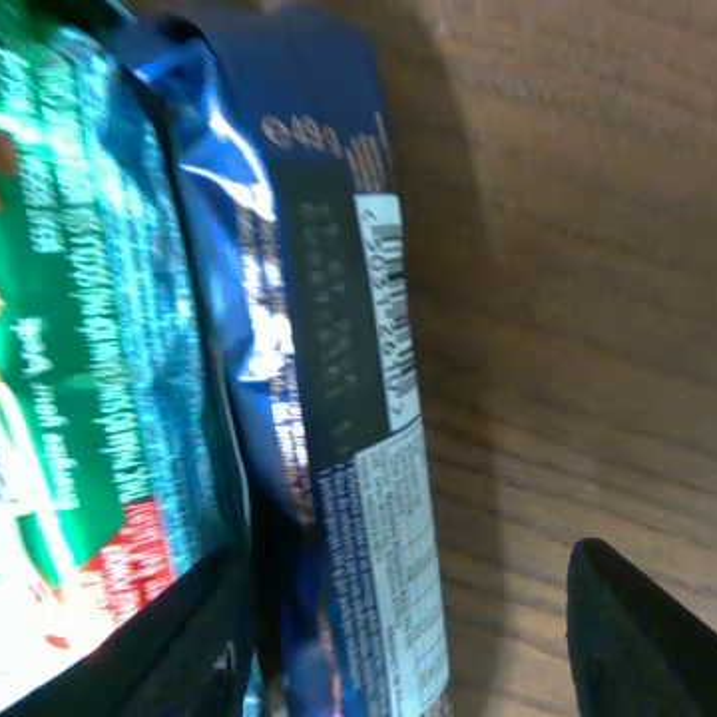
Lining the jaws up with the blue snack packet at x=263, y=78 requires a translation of 1.5 centimetres left and 6.9 centimetres up.
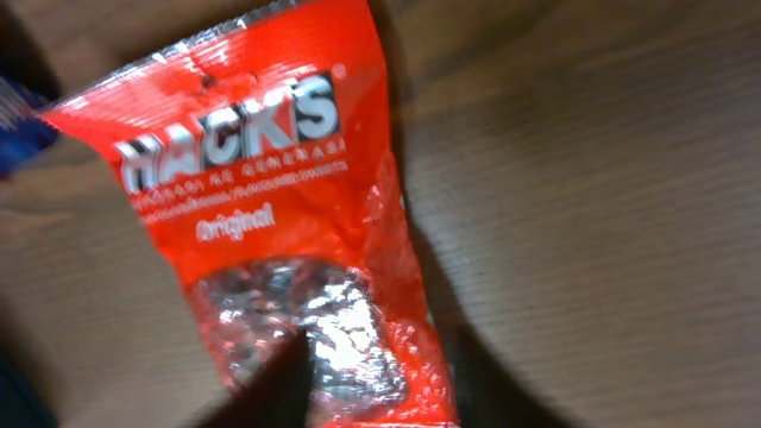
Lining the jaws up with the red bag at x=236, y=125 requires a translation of 4.8 centimetres left and 4.4 centimetres up.
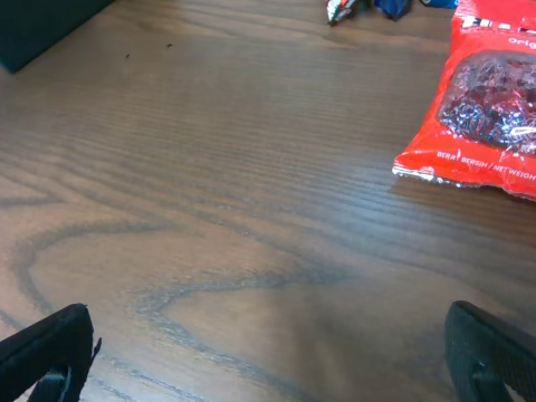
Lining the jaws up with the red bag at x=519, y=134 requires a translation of 12.9 centimetres right and 2.6 centimetres up.
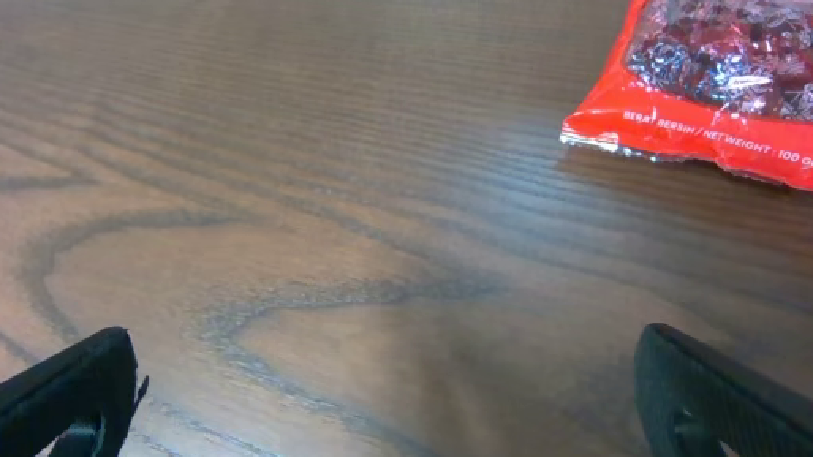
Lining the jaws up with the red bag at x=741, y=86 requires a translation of 12.9 centimetres right and 2.6 centimetres up.
